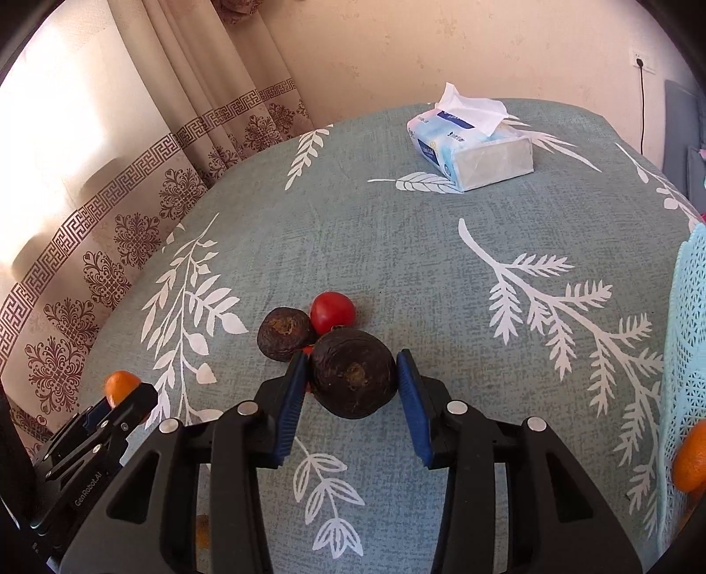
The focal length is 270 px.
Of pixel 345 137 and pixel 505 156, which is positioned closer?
pixel 505 156

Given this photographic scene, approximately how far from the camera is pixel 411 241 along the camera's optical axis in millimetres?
207

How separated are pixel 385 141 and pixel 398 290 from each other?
0.26 meters

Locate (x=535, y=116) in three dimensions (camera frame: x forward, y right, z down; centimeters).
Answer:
(26.8, 27.4, -25.5)

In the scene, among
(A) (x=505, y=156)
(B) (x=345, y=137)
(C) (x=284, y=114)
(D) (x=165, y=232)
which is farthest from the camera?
(C) (x=284, y=114)

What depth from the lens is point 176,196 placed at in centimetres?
48.2

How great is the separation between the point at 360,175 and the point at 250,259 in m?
0.16

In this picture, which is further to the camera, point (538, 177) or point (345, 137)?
point (345, 137)

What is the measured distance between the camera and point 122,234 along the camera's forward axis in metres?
0.40

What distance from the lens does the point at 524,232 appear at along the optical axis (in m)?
0.17

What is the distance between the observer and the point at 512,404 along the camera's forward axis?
0.363ft

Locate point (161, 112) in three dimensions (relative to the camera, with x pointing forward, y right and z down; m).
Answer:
(0.389, -0.412, -0.387)

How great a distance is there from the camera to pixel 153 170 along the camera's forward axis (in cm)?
42.3

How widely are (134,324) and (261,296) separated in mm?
218

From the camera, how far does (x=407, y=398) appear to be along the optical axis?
0.303 ft

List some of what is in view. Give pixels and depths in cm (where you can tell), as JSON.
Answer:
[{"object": "pale blue lace basket", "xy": [689, 353]}, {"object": "tissue box", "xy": [472, 150], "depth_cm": 19.5}, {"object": "smaller dark fruit", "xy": [285, 334], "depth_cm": 16.7}, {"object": "large dark round fruit", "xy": [353, 373], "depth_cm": 10.8}, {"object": "red tomato", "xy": [333, 311], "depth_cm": 16.4}]

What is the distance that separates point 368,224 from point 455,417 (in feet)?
0.64

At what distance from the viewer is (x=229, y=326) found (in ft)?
0.72
